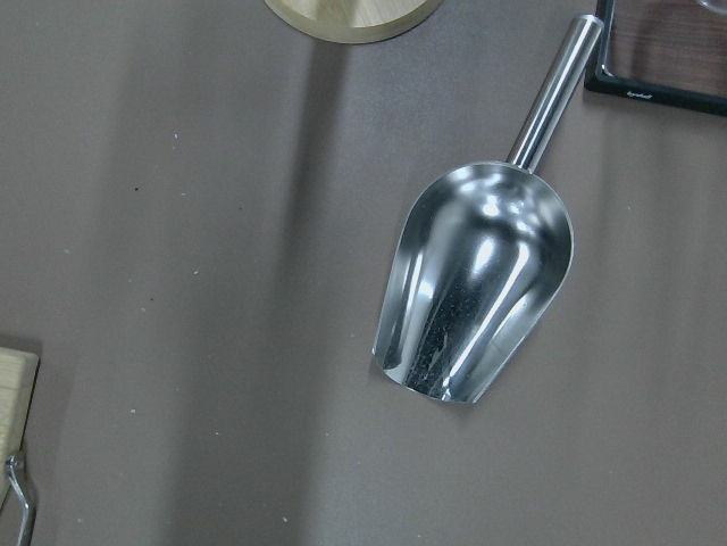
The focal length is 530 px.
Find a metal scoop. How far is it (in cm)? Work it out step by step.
Position in the image: (481, 266)
Opposite edges: (454, 170), (572, 252)
Size in the image = √((572 - 454)² + (252 - 170)²) = 144 px
Actual size ≈ 8.3 cm
Distance from the camera = focal length · actual size / size in the image = 530 · 8.3 / 144 = 30.5 cm
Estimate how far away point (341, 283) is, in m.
0.344
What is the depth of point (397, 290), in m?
0.316
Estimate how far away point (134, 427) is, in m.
0.337
